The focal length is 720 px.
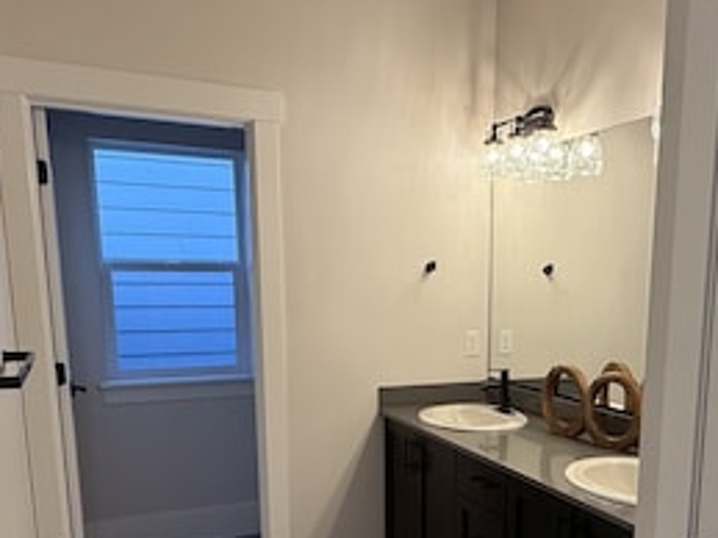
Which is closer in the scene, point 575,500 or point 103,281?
point 575,500

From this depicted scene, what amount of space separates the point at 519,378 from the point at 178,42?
1860mm

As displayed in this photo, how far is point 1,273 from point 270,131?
108cm

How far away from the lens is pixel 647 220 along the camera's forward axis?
7.98 feet

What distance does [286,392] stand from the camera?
3018 mm

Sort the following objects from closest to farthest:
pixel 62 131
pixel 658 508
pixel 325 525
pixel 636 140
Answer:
pixel 658 508, pixel 636 140, pixel 325 525, pixel 62 131

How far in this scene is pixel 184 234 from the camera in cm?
415

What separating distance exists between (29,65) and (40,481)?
1.44 m

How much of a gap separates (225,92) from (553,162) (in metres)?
1.25

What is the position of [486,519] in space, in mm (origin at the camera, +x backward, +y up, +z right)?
(-2327, -866, 441)

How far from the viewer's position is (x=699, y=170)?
131cm

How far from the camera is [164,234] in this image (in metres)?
4.11

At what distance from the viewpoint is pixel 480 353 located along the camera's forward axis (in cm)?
335

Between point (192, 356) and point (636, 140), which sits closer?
point (636, 140)

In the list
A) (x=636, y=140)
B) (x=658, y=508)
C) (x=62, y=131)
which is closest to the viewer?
(x=658, y=508)

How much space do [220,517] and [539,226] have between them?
238 cm

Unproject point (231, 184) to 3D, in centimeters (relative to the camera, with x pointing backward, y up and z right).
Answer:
(-424, 40, -65)

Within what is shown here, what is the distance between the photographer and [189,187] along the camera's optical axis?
13.7 ft

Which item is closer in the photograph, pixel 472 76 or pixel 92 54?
pixel 92 54

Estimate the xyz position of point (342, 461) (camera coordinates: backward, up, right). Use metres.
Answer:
(-3.13, -0.87, -0.06)

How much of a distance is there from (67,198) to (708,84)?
3305 mm

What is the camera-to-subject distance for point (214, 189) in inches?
166

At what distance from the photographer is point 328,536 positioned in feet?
10.2
